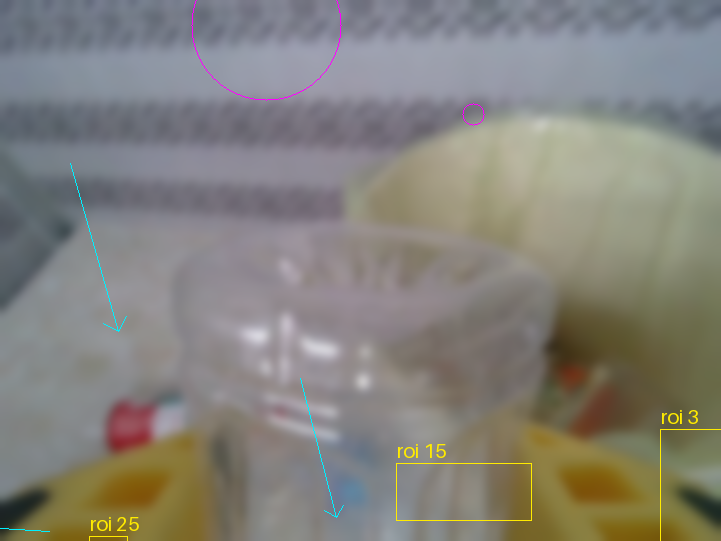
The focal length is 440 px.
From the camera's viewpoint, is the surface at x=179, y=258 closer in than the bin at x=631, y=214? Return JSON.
{"value": false}
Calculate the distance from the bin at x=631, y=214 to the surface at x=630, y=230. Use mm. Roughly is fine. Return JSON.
{"value_mm": 14}
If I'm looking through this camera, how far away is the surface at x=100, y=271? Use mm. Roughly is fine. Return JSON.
{"value_mm": 731}
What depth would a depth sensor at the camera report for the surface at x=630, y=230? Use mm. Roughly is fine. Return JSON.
{"value_mm": 354}
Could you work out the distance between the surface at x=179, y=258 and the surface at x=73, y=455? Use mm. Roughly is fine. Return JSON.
{"value_mm": 318}
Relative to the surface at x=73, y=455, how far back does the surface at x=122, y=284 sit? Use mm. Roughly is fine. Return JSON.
{"value_mm": 179}
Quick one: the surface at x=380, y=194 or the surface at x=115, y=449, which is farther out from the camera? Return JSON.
{"value": "surface at x=115, y=449"}
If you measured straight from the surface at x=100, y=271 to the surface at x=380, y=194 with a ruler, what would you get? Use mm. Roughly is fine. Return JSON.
{"value_mm": 612}
